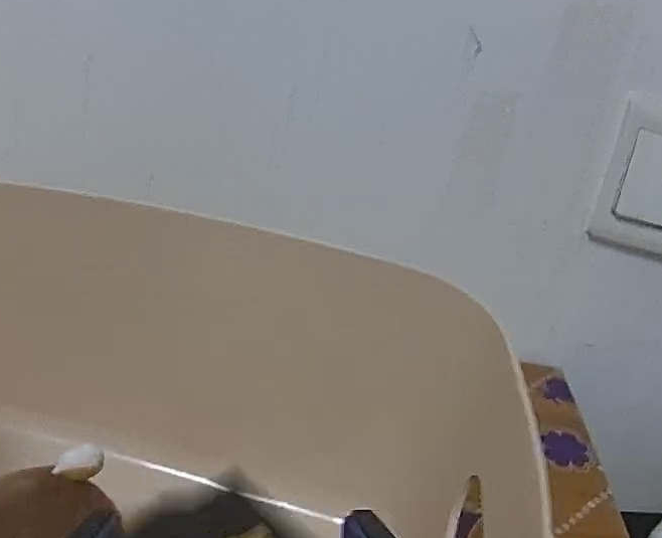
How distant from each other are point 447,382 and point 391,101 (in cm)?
17.9

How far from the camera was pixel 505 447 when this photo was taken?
19.6 centimetres

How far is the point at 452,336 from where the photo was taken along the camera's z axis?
0.809 ft

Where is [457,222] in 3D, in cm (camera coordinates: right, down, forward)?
(6.9, -2.6, 40.7)

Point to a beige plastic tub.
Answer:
[62, 242]

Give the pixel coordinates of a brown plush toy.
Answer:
(32, 504)

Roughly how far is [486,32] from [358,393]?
0.200m

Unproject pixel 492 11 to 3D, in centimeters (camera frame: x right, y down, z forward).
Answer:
(8.3, -13.0, 35.6)

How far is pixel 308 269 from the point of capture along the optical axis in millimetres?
261

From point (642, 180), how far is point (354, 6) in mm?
183

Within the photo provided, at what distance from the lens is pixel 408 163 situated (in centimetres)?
39.2

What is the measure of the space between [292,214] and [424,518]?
0.200 metres

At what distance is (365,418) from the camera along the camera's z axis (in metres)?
0.276

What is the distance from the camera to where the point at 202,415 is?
29.3 centimetres

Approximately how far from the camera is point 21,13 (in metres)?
0.347

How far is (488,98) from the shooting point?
1.236ft

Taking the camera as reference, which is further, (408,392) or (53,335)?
(53,335)

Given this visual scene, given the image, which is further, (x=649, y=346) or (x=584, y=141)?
(x=649, y=346)

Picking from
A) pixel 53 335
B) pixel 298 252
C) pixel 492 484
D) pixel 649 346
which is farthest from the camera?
pixel 649 346
